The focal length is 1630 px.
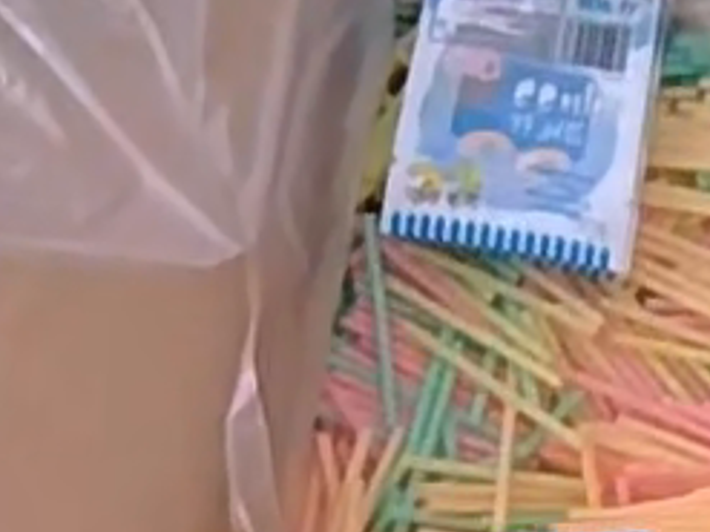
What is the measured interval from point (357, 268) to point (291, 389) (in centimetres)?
6.3

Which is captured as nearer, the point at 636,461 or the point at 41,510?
the point at 41,510

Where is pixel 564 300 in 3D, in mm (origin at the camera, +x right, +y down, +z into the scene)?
(62, 10, 478)

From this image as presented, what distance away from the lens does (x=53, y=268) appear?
42.2 centimetres

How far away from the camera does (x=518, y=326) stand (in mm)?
478

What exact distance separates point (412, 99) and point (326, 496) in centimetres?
11.9

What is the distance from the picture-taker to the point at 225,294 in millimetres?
412

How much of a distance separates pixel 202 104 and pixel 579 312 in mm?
124

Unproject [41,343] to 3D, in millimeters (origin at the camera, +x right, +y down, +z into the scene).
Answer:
(-76, 19, 411)

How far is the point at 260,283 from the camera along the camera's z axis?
1.357 feet

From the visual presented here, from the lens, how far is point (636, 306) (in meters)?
0.48

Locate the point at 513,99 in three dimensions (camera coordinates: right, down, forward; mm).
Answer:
(47, -49, 481)

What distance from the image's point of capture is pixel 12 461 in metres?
0.39

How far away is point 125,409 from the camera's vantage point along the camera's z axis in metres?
0.40

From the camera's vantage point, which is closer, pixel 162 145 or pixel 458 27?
pixel 162 145

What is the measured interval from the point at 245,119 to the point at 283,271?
0.04 meters

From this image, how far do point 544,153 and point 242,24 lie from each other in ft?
0.31

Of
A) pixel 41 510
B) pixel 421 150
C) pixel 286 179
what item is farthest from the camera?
pixel 421 150

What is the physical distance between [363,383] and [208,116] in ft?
0.29

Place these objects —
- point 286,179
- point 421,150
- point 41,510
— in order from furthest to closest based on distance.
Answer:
point 421,150 > point 286,179 > point 41,510

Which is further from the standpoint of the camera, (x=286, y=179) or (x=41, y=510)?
(x=286, y=179)

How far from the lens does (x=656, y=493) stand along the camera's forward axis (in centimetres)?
46.3

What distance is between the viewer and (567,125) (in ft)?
1.57
